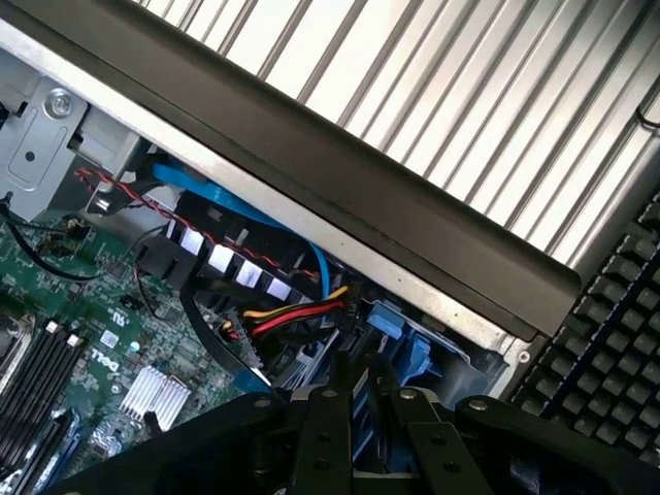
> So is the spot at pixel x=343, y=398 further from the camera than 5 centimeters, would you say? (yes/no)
Yes.
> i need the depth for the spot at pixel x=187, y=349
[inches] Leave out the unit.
13.3
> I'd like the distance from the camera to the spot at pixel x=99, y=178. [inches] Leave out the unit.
7.4
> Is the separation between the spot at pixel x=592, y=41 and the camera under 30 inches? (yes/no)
Yes.
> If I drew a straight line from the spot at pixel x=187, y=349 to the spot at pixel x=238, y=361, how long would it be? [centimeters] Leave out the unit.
20.0
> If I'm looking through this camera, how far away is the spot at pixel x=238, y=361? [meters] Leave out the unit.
0.160
